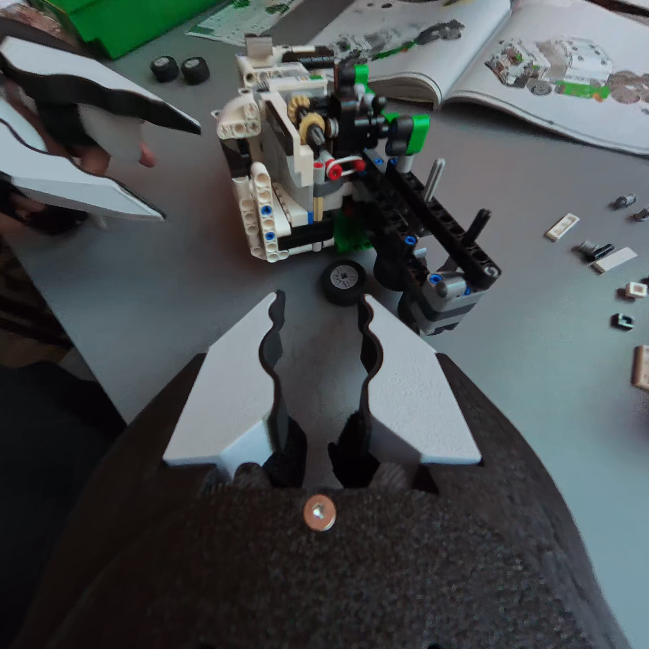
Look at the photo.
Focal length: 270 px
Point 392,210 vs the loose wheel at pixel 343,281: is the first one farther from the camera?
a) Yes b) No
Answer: b
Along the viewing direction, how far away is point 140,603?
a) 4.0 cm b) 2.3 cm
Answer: a
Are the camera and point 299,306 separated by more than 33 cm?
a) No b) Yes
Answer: a
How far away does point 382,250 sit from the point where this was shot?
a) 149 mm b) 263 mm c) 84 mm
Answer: a
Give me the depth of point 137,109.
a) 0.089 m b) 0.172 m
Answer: b
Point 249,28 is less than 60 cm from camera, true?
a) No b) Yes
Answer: b
